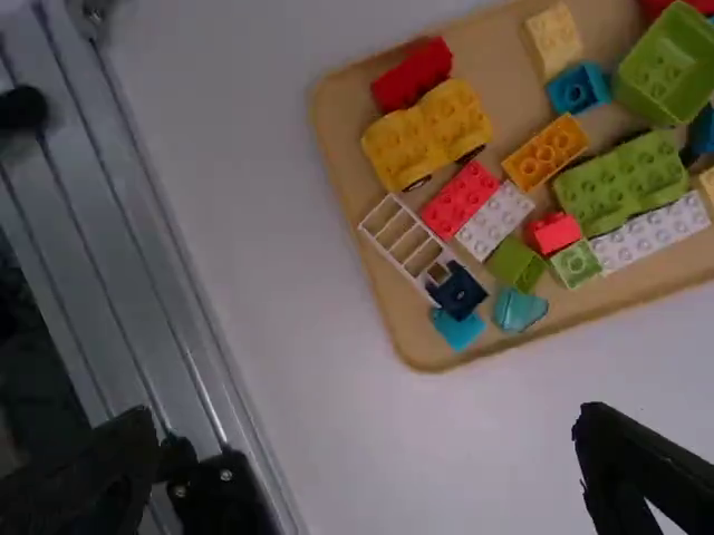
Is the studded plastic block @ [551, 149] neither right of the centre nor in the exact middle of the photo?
no

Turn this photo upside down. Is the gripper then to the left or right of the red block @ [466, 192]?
right

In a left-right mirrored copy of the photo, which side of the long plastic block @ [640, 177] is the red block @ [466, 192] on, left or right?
right

